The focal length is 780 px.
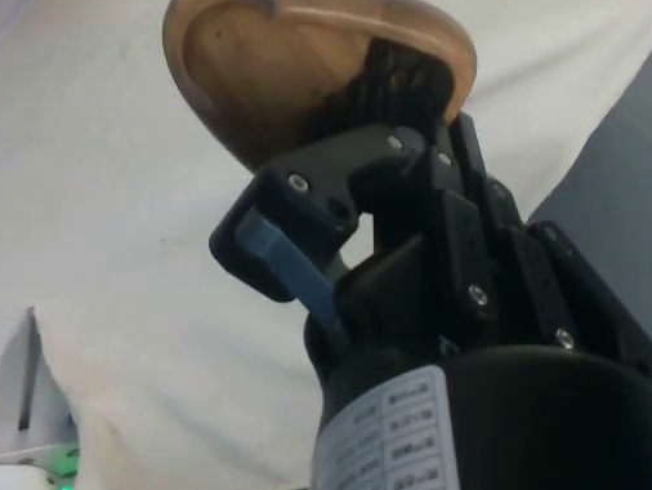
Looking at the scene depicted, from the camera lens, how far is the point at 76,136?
0.448 metres

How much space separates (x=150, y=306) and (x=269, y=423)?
0.275 m

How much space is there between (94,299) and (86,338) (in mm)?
45

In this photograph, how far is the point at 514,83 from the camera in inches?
21.82

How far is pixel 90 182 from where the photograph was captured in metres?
0.477

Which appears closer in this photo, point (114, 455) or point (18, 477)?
point (18, 477)

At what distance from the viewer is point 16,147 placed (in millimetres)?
438

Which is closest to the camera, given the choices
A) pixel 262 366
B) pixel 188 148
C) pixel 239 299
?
pixel 188 148

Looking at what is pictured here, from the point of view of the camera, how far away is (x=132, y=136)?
1.518 ft

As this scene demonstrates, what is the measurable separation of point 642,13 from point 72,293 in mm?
438

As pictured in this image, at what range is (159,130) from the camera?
0.467m

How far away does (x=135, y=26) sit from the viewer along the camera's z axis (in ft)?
1.344

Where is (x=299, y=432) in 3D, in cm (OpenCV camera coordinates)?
(-2.9, 20.5, 85.9)

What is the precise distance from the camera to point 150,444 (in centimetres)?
74.9

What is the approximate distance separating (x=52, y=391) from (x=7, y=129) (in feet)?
0.842

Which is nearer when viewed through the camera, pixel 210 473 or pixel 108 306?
pixel 108 306

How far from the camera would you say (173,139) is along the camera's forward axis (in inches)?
18.75

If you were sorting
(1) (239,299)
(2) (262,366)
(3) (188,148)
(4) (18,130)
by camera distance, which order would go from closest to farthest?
1. (4) (18,130)
2. (3) (188,148)
3. (1) (239,299)
4. (2) (262,366)

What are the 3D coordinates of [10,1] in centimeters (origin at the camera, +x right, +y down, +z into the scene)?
(-14.2, -11.0, 35.9)

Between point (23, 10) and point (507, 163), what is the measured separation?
38.0 centimetres

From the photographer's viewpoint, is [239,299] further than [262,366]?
No

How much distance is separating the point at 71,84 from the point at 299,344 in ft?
1.187

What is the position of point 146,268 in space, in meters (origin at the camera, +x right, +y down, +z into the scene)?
(-0.127, 0.017, 0.557)
